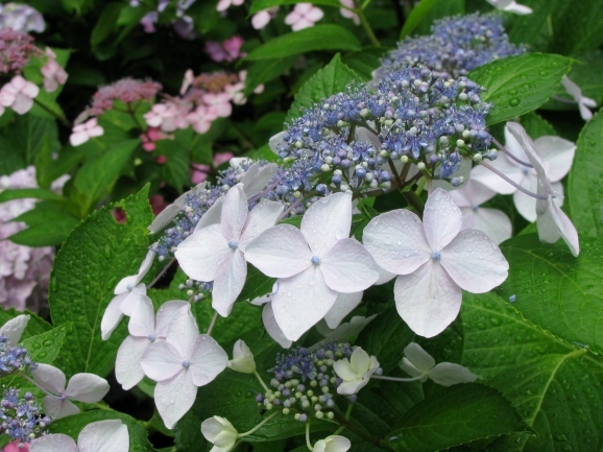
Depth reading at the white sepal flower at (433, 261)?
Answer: Maybe 0.314 m.
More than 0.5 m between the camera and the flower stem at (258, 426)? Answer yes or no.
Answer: no
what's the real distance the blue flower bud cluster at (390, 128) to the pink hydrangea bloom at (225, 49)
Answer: Approximately 0.408 m.
